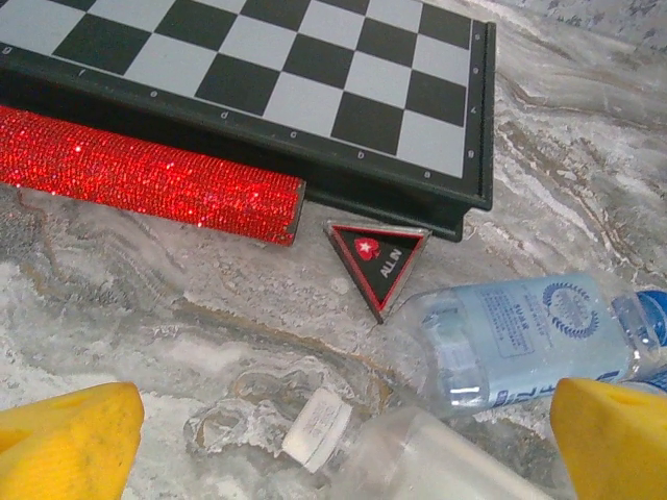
If I want the jaws centered on the red glitter-covered cylindrical stick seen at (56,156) vertically in the wrist view, how far up or down do I go? In inches, please. Answer in JSON. Use signs: + is down.
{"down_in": -1.1}

How far should the hand move laterally to line up with the black triangular token? In inches, please. Answer in JSON. Count right as positive.
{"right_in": 0.8}

What advance is still needed to bring the fingertips level with the black triangular token? In inches, please. Answer in JSON.
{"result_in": 5.9}

How far in the gripper's pointing direction does the red glitter-covered cylindrical stick lie beyond the fingertips? In inches, please. Answer in JSON.
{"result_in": 5.0}

Q: lateral offset of the red glitter-covered cylindrical stick from the end effector's fingertips. In inches, please. Answer in JSON. Count right as positive.
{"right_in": -5.5}

